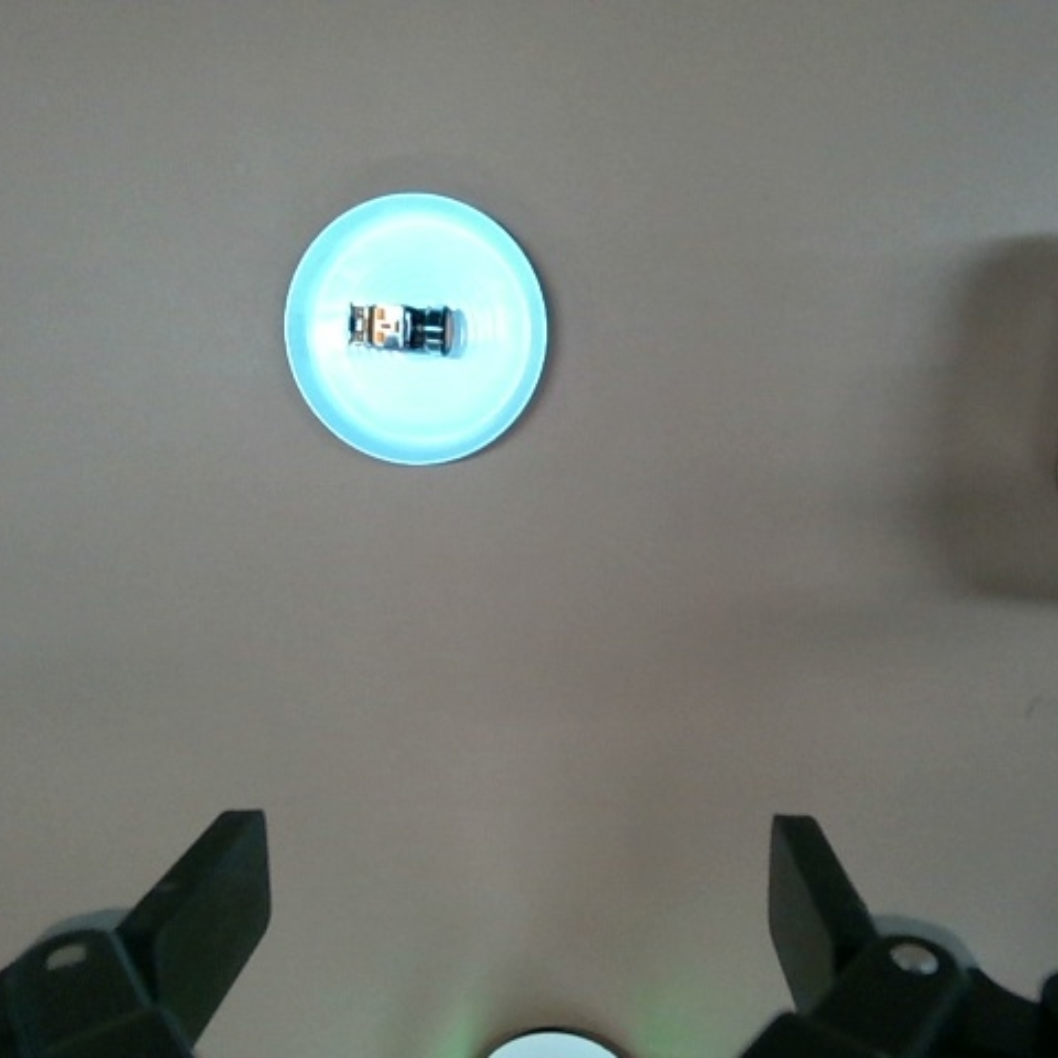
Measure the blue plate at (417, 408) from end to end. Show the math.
True size ≈ 18.4 cm
Opposite edges: (415, 195), (415, 463)
Size in pixels = 463 − 195 = 268 px
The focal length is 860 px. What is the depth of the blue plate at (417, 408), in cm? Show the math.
Depth = focal length × true size / size in pixels = 860 × 18.4 / 268 = 59.0 cm
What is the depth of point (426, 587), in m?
0.64
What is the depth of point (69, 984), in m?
0.10
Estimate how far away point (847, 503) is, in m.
0.62
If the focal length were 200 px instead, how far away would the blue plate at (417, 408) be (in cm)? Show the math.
Depth = focal length × true size / size in pixels = 200 × 18.4 / 268 = 13.7 cm
